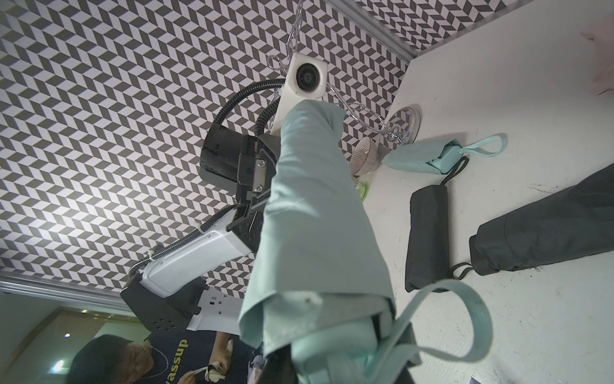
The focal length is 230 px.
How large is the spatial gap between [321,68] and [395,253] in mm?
387

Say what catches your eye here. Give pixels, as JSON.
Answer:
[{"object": "sleeve", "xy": [310, 204]}]

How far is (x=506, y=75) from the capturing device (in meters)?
0.356

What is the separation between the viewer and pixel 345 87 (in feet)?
2.264

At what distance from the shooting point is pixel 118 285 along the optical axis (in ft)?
2.388

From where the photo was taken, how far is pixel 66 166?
0.618 metres

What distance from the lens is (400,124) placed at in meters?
0.592

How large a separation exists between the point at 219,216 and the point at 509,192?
417 mm

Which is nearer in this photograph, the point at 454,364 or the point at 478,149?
the point at 454,364

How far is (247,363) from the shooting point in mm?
948

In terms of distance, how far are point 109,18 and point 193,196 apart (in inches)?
16.76

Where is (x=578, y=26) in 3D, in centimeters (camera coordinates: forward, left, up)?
(28.4, -36.5, 20.9)

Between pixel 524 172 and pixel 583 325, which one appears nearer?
pixel 583 325

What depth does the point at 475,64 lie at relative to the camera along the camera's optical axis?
1.411ft

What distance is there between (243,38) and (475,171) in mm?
616

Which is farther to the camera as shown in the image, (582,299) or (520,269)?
(520,269)

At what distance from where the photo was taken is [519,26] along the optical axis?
0.367m

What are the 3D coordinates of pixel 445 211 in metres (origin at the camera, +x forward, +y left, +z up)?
(0.366, -0.234, -0.031)
